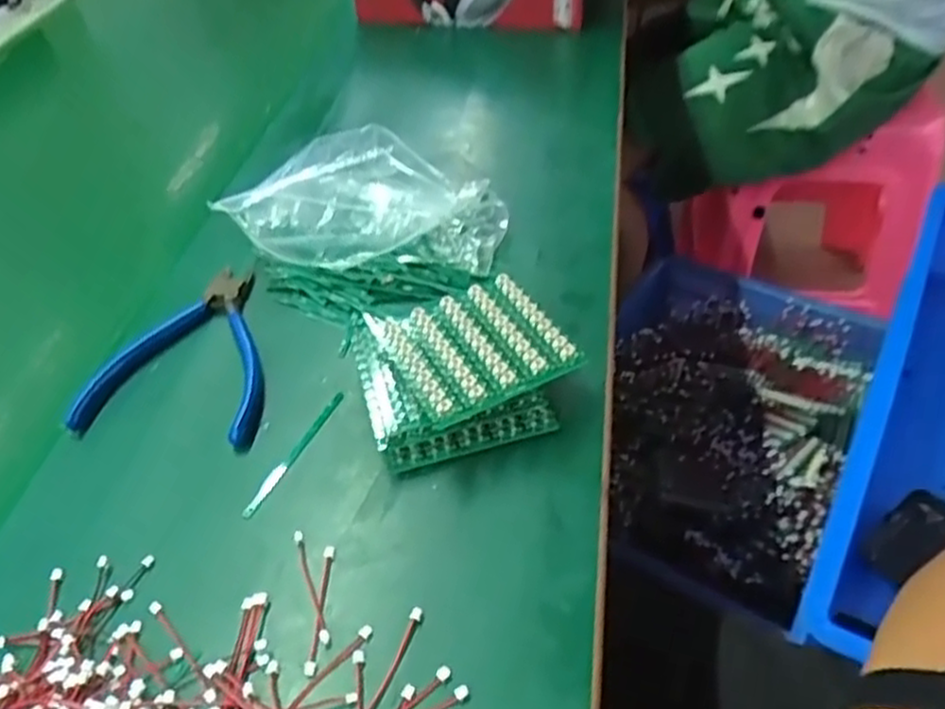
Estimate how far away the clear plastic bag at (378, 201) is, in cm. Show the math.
Opposite edges: (210, 204), (509, 219)
True size parallel to the image plane ~ 19.1 cm
Size in the image = sqrt((509 - 210)**2 + (219 - 204)**2) = 299 px
Focal length ~ 740 px
Distance from the camera = focal length * true size / size in the image = 740 * 19.1 / 299 = 47.3 cm
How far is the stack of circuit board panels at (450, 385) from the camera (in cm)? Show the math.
Opposite edges: (367, 414), (581, 351)
True size parallel to the image plane ~ 12.0 cm
Size in the image = sqrt((581 - 367)**2 + (414 - 351)**2) = 223 px
Distance from the camera = focal length * true size / size in the image = 740 * 12.0 / 223 = 39.8 cm
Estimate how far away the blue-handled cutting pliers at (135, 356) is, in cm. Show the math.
Opposite edges: (68, 412), (264, 411)
True size parallel to the image plane ~ 11.6 cm
Size in the image = sqrt((264 - 68)**2 + (412 - 411)**2) = 196 px
Distance from the camera = focal length * true size / size in the image = 740 * 11.6 / 196 = 43.8 cm
